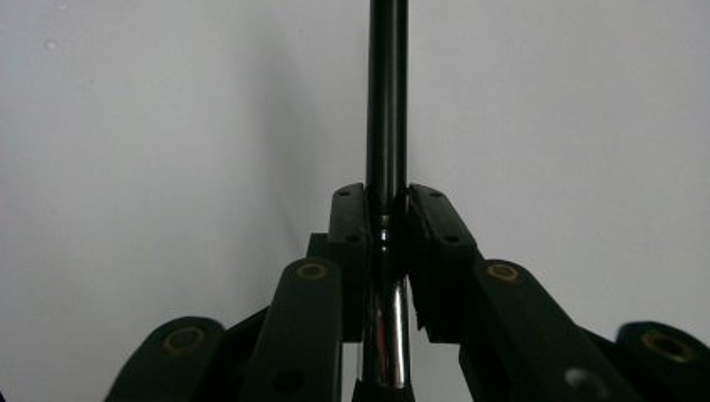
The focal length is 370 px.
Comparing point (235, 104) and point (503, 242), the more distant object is point (503, 242).
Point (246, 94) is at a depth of 149 mm.
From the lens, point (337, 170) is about 157 mm away.
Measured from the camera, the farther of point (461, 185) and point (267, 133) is point (461, 185).
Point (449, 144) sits 174 mm from the camera.
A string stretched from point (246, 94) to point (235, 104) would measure 6 mm.
